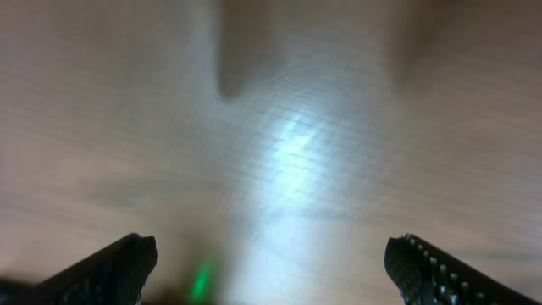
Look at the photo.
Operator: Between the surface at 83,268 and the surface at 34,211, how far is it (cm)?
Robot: Roughly 19.6 cm.
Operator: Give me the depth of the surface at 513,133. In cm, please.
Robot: 12.9 cm or so.
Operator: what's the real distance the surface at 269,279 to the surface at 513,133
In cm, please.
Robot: roughly 19.4 cm
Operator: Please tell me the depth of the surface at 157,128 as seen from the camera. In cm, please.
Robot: I'd say 14.9 cm.
